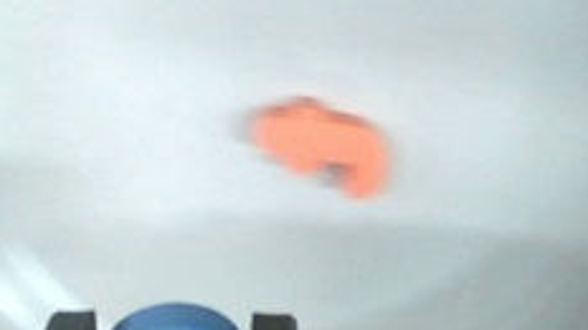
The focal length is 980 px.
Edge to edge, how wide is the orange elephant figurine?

16 millimeters

